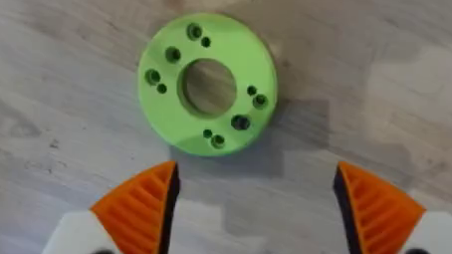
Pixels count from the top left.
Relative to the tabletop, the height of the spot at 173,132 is 0.8 in.
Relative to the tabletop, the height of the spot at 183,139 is 0.7 in.
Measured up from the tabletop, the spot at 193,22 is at 0.8 in.
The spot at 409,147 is 0.0 in above the tabletop.
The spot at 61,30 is 0.0 in above the tabletop.
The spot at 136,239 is 5.5 in above the tabletop.
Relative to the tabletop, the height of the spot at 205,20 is 0.7 in.
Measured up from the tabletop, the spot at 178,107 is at 0.8 in.
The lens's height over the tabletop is 9.9 in.
